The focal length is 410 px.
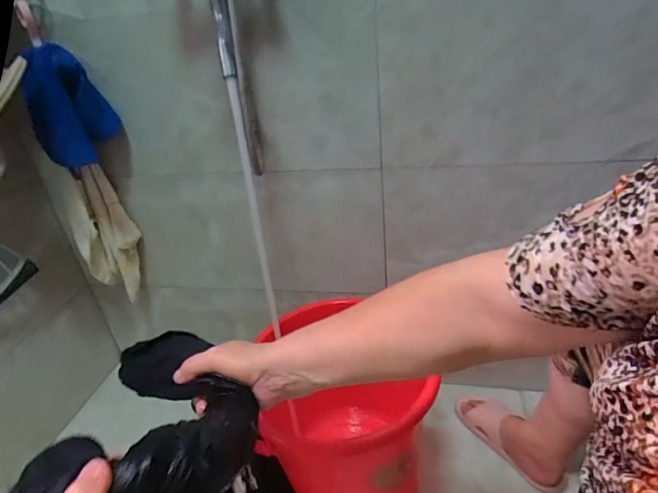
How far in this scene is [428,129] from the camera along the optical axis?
819mm

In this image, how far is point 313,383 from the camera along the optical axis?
0.43 meters

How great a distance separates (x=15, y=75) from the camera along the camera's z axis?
2.394 ft

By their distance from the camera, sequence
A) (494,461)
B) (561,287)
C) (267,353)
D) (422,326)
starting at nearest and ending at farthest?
(561,287) < (422,326) < (267,353) < (494,461)

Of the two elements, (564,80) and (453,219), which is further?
(453,219)

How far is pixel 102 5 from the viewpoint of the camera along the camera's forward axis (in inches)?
31.49

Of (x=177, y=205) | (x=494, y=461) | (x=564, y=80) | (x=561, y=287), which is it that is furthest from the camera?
(x=177, y=205)

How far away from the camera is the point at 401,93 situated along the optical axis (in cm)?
74.2

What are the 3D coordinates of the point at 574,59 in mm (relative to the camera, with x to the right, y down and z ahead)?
(385, -293, 646)

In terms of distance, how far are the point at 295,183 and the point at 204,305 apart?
17.46 inches

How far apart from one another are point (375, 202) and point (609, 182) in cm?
42.3

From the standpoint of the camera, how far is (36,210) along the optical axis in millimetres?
1049

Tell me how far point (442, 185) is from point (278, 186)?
0.34 m

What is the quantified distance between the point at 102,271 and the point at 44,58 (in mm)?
480

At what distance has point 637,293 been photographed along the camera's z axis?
0.847ft

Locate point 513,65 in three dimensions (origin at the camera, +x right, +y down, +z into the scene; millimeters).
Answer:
(298, -293, 668)

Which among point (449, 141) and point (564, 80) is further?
point (449, 141)

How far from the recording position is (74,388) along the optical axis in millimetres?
1187

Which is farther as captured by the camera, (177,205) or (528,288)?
(177,205)

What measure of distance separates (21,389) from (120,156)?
0.64m

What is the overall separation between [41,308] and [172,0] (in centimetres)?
82.4

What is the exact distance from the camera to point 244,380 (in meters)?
0.44

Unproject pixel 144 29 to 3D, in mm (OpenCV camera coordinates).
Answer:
(-354, -418, 794)
